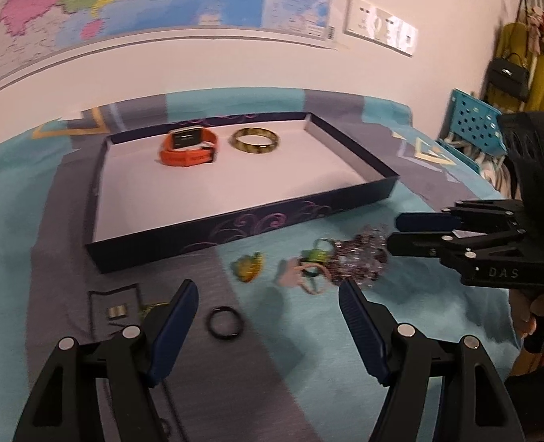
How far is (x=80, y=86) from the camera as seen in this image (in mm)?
245

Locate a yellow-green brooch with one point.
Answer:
[248,266]

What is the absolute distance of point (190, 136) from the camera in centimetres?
27.6

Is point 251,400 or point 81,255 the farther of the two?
point 81,255

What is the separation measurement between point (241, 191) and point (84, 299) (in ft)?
0.545

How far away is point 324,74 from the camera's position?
0.424 metres

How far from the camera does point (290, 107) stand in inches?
16.57

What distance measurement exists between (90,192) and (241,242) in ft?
0.444

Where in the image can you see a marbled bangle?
[255, 151]

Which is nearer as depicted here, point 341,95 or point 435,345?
point 435,345

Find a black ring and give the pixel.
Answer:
(210, 322)

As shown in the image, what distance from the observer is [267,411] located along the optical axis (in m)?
0.102

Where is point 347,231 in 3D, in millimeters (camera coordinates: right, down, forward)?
(67, 9, 211)

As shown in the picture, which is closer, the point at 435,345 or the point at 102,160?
the point at 435,345

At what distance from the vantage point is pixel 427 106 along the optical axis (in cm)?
61.9

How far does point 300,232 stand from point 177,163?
0.150 m

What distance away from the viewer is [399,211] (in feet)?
0.801

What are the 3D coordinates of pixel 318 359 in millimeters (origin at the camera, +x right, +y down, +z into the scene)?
(28, 82, 128)

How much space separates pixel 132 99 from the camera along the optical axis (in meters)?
0.300

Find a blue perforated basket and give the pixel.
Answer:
[473,120]

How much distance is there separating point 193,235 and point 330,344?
0.375 ft

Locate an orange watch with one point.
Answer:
[189, 148]

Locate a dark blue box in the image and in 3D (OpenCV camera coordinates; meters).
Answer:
(225, 232), at (-0.033, 0.008, 0.175)
